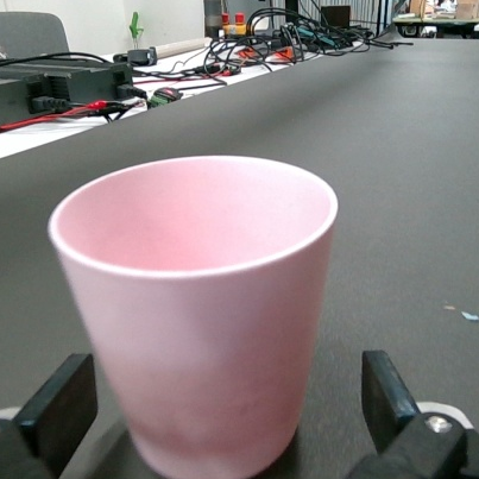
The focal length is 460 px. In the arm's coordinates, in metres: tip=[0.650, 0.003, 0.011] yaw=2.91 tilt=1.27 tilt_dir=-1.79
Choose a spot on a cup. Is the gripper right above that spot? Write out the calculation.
Cup: pixel (197, 312)
Spot straight below the gripper: (233, 399)
Offset right in the image ≈ 0.000 m
Offset up in the image ≈ -0.047 m, ignoring height (the point only appears above the landing spot because of the viewpoint)
Image right, in the arm's axes = (cos(yaw), sin(yaw)) = (cos(2.91), sin(2.91)) = (-0.973, 0.230)
Image up, in the arm's axes = (-sin(yaw), cos(yaw)) = (-0.230, -0.973)
Move = offset right · image right + offset up · image up = 0.000 · (-0.973, 0.230) + (-0.047) · (-0.230, -0.973) = (0.011, 0.046) m
Goal = tip + move = (0.650, 0.003) + (0.011, 0.046) = (0.661, 0.049) m
Distance to move = √(0.011² + 0.046²) = 0.047 m
Lined up (within 0.02 m)? 0.047 ≥ 0.02, so no
